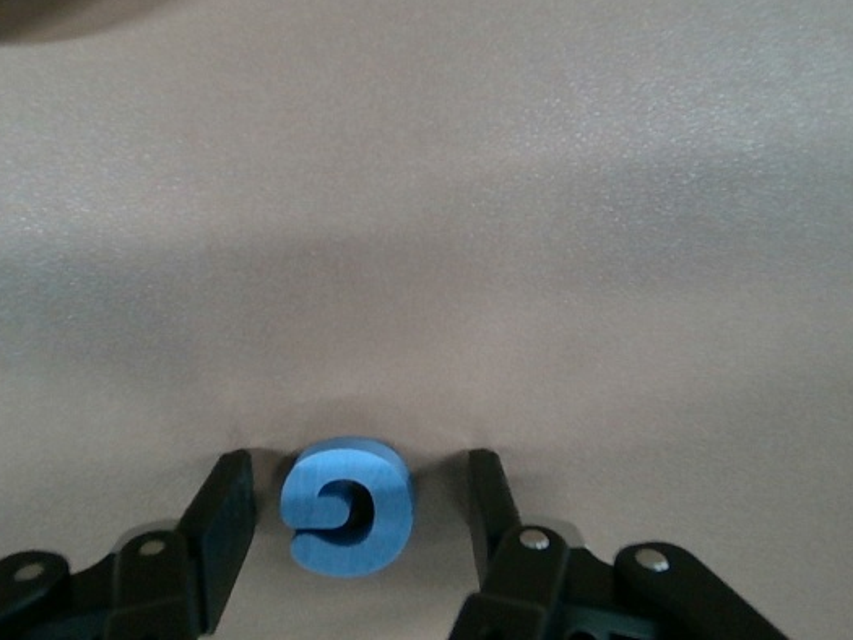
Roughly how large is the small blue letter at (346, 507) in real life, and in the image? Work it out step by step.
Real size ≈ 3.3 cm
Opposite edges: (346, 437), (346, 577)
Size in the image = 577 - 437 = 140 px
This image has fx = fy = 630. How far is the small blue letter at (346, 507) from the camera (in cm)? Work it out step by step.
Depth = focal length · real size / size in the image = 630 · 3.3 / 140 = 14.8 cm
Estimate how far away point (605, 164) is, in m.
0.149
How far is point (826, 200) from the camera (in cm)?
14.8
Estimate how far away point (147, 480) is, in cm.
15.6
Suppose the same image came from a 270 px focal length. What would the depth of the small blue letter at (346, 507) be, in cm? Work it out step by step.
Depth = focal length · real size / size in the image = 270 · 3.3 / 140 = 6.4 cm
